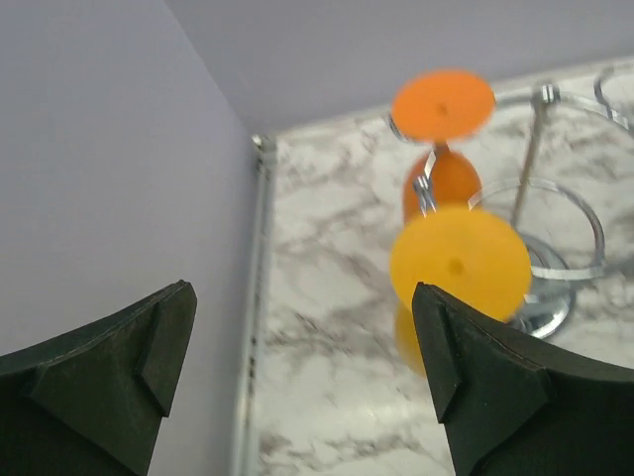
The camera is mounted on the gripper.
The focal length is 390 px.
- lens-to-spot at column 142, row 249 distance: 388 mm.
- lens-to-spot at column 209, row 175 distance: 539 mm.
- lens-to-spot at column 342, row 41 distance: 548 mm.
- lens-to-spot at column 588, row 68 distance: 566 mm.
- lens-to-spot at column 378, row 102 distance: 643 mm.
